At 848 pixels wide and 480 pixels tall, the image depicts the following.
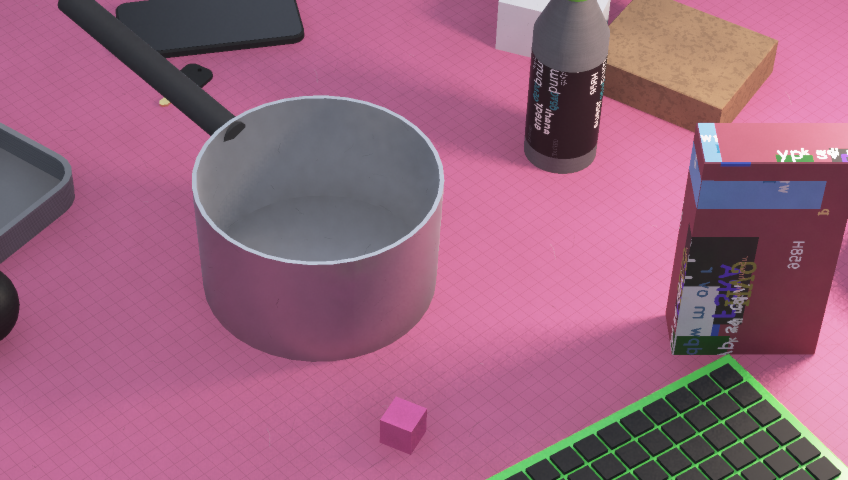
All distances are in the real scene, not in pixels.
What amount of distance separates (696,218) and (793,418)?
0.151 meters

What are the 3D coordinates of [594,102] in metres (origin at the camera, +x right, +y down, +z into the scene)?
(0.125, -0.101, 1.411)

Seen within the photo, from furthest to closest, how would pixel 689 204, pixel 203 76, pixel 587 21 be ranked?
pixel 203 76, pixel 587 21, pixel 689 204

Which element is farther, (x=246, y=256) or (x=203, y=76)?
(x=203, y=76)

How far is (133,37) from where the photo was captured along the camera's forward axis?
1.372m

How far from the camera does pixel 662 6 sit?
5.075 ft

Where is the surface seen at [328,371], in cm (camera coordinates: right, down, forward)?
(-6.4, 8.9, 130.0)

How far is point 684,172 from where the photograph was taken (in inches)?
57.24

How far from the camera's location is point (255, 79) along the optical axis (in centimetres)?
152.0

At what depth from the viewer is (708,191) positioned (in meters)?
1.213

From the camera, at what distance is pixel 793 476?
1223mm

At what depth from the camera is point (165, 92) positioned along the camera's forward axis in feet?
4.452

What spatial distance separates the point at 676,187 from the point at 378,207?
8.85 inches

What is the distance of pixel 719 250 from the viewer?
1249mm

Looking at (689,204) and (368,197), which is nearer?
(689,204)

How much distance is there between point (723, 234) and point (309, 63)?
43.3cm

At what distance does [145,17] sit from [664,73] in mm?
421

